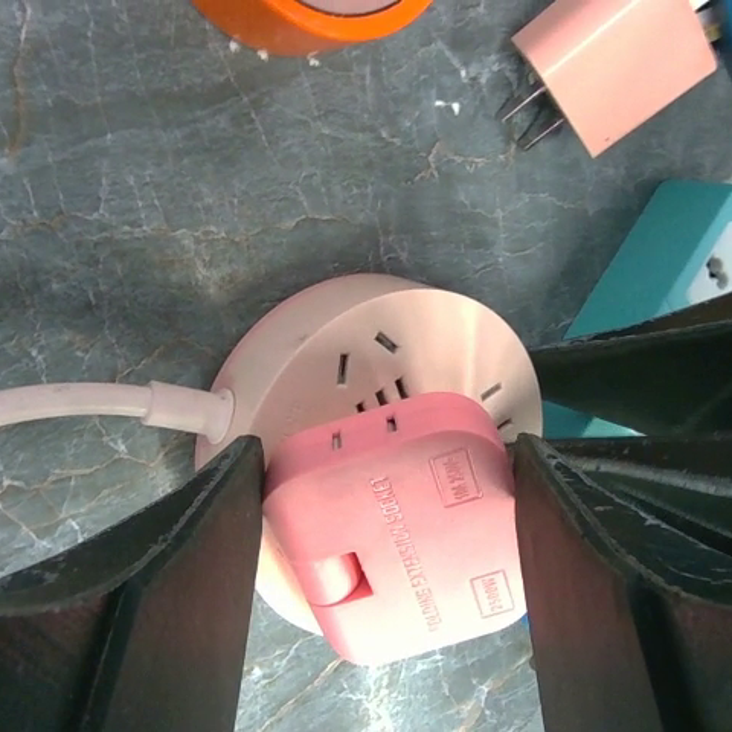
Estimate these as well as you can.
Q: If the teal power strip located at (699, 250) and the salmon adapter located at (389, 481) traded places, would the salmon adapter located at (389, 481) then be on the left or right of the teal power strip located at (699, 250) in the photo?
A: right
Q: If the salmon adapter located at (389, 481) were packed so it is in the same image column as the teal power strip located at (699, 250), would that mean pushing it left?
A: no
